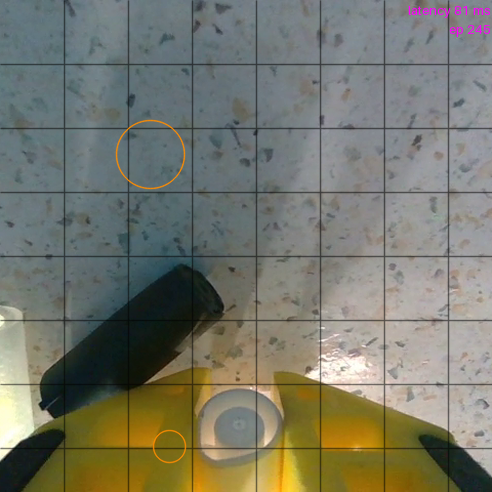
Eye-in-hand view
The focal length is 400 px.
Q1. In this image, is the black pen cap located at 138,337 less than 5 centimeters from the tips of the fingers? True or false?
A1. true

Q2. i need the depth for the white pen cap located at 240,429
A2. 7.7 centimeters

